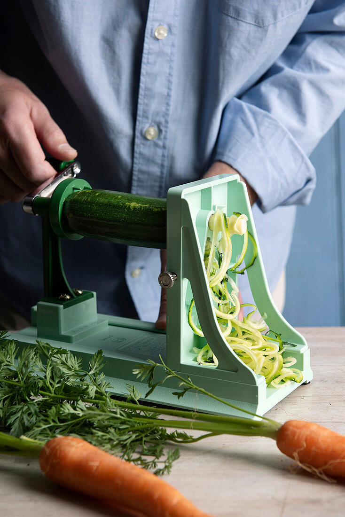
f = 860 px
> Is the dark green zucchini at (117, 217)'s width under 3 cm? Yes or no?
No.
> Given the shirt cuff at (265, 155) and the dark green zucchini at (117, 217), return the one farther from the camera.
The shirt cuff is farther.
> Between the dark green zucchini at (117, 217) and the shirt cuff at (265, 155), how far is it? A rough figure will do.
Estimated: 24 cm.
